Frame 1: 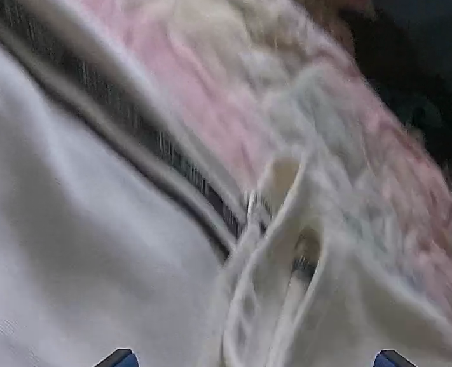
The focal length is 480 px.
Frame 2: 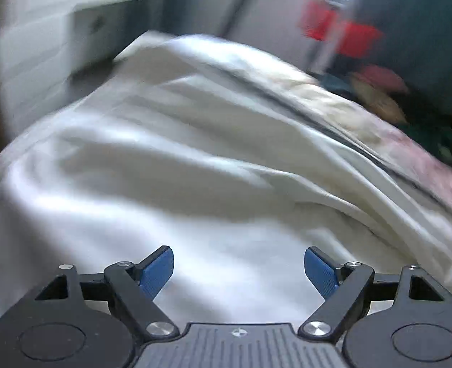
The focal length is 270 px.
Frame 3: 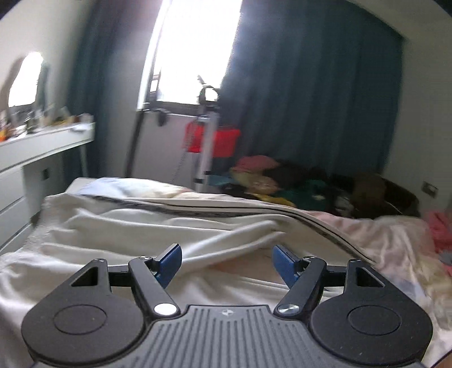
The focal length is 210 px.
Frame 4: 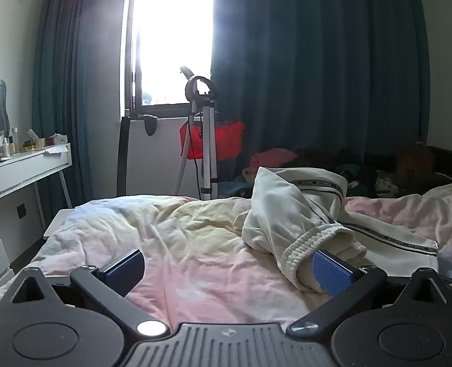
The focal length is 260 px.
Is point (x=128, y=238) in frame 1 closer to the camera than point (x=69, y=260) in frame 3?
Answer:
yes
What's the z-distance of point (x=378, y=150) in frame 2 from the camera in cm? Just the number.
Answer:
53.5
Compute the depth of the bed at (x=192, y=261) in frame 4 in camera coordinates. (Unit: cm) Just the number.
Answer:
48.9
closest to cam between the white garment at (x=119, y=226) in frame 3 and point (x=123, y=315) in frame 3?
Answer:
point (x=123, y=315) in frame 3
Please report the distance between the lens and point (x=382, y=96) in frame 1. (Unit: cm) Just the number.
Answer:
127.7
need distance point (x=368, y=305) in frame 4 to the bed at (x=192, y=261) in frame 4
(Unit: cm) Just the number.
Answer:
44.6
